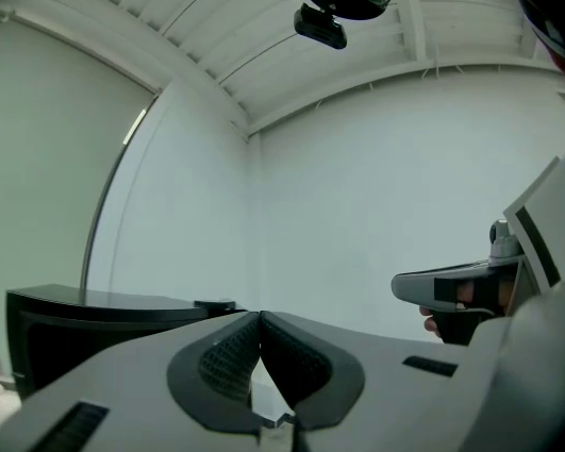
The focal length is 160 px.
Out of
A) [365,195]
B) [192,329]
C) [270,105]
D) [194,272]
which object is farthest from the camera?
[270,105]

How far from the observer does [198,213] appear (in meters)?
1.00

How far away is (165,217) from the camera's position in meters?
0.78

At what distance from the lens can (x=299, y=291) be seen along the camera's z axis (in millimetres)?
1135

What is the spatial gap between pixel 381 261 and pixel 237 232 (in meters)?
1.08

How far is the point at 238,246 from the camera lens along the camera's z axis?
1.27 meters

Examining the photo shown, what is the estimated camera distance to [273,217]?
1.40m

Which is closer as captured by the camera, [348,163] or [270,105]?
[348,163]

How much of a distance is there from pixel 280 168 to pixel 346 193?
26.39 inches

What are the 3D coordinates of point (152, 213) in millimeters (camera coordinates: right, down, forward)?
(-709, -80, 719)

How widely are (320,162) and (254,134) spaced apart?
94.6 centimetres

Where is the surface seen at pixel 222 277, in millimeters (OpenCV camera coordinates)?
(-416, 362, 1049)

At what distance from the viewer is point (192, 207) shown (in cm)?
96.5

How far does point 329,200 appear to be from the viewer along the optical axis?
122.1cm

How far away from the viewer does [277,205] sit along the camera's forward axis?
1421mm

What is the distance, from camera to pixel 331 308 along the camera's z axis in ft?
3.30

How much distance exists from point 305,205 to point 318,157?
450mm

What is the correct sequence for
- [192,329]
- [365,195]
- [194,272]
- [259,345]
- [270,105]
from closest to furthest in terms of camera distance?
[192,329], [259,345], [194,272], [365,195], [270,105]

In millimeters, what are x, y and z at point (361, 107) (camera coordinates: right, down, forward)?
(759, -1099, 1278)

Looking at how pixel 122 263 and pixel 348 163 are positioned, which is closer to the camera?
pixel 122 263

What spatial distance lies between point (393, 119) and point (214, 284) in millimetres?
1913

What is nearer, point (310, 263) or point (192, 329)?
point (192, 329)

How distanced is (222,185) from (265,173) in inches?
19.01
